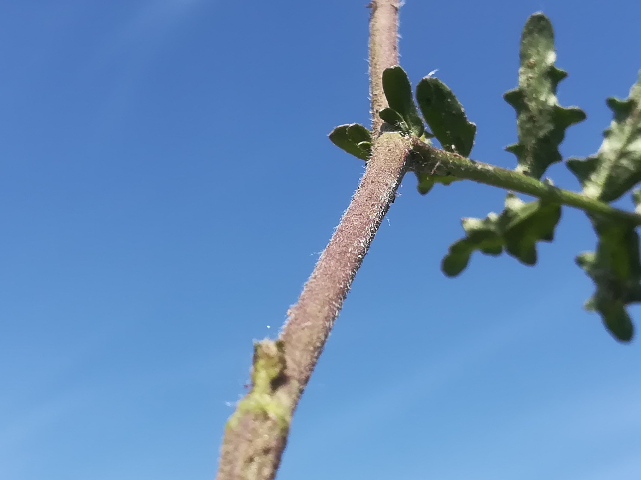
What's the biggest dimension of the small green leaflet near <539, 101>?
1.3 cm
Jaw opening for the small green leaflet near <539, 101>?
0.6 cm
